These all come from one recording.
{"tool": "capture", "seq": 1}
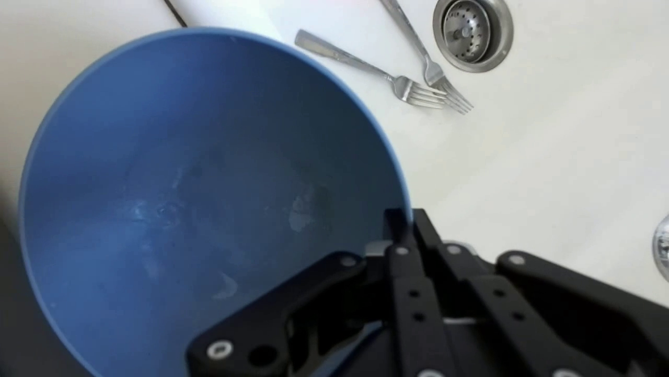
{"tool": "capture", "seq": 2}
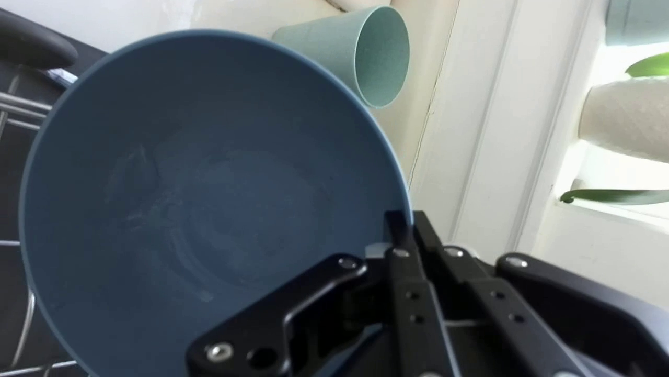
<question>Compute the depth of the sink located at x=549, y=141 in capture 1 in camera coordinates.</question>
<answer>About 48.4 cm from the camera.</answer>
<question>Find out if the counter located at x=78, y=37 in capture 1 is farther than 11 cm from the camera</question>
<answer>Yes</answer>
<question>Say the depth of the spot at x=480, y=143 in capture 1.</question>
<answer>The camera is 46.9 cm from the spot at x=480, y=143 in capture 1.</answer>
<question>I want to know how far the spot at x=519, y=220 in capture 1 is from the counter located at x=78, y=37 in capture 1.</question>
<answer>Looks like 46.0 cm.</answer>
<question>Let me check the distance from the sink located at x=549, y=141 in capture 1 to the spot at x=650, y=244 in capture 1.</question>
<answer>Roughly 22.2 cm.</answer>
